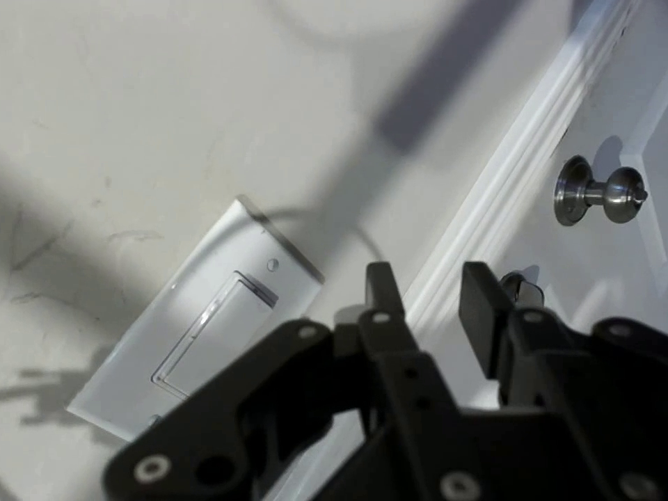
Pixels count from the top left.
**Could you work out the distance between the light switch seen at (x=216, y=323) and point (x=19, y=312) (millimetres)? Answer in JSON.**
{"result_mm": 88}

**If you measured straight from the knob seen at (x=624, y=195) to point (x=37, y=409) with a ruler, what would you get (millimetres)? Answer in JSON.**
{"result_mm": 491}

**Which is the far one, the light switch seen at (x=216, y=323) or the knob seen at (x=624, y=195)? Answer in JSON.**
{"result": "knob"}

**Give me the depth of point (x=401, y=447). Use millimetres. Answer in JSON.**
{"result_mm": 80}

